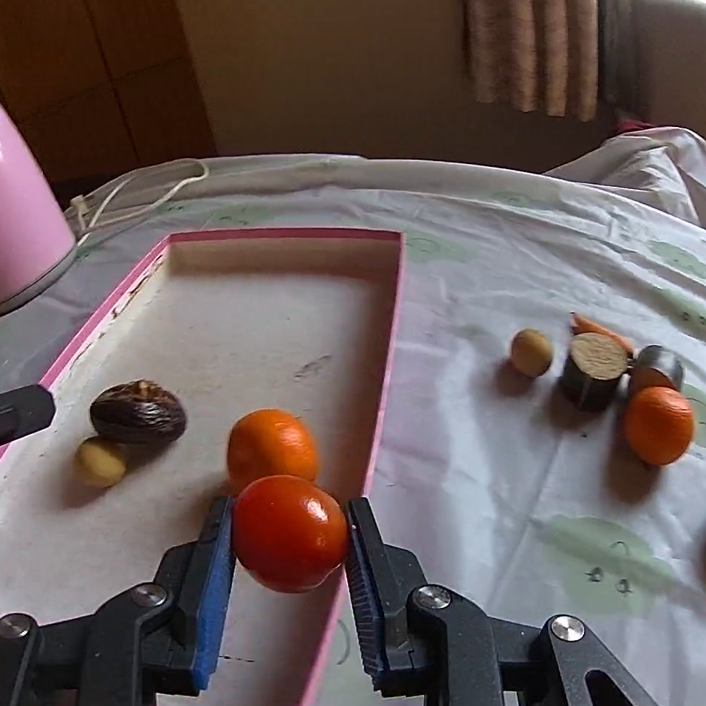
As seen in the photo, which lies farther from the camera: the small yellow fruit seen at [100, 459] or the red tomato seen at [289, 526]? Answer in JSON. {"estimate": "small yellow fruit"}
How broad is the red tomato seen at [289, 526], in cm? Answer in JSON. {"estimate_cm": 3.1}
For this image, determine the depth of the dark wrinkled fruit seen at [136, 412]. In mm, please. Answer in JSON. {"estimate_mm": 206}
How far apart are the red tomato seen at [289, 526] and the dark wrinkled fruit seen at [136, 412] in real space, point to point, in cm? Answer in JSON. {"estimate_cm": 12.5}
